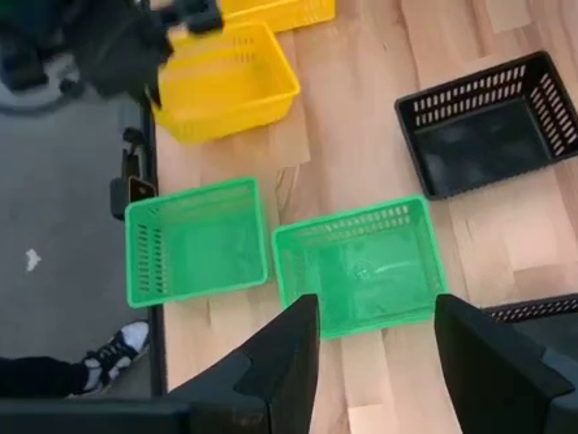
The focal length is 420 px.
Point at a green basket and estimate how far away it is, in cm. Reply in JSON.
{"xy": [356, 256], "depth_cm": 44.8}
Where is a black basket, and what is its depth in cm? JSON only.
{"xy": [492, 125], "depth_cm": 45.2}
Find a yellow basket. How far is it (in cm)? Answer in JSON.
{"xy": [229, 86], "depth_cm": 52.9}
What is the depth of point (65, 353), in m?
1.390
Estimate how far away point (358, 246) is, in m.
0.449
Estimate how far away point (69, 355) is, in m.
1.385
